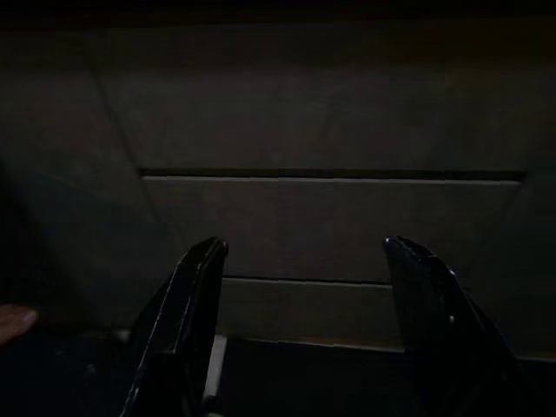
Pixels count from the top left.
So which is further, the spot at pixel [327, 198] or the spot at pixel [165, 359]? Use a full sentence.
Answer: Between the spot at pixel [327, 198] and the spot at pixel [165, 359], the greater distance from the camera belongs to the spot at pixel [327, 198].
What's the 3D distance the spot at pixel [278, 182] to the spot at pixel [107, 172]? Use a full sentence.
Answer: The 3D distance between the spot at pixel [278, 182] and the spot at pixel [107, 172] comes to 226 mm.
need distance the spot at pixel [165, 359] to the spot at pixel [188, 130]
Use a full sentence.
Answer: The spot at pixel [188, 130] lies at a distance from the spot at pixel [165, 359] of about 373 mm.
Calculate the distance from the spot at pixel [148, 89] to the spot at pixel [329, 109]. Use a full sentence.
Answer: The 3D distance between the spot at pixel [148, 89] and the spot at pixel [329, 109] comes to 193 mm.
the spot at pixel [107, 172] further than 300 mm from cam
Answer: Yes
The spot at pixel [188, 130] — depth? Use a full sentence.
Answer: The z-distance from the camera to the spot at pixel [188, 130] is 408 mm.
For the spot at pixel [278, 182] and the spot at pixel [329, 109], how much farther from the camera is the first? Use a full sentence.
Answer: Compared with the spot at pixel [329, 109], the spot at pixel [278, 182] is farther from the lens by 83 mm.
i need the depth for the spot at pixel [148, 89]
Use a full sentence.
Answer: The z-distance from the camera to the spot at pixel [148, 89] is 373 mm.
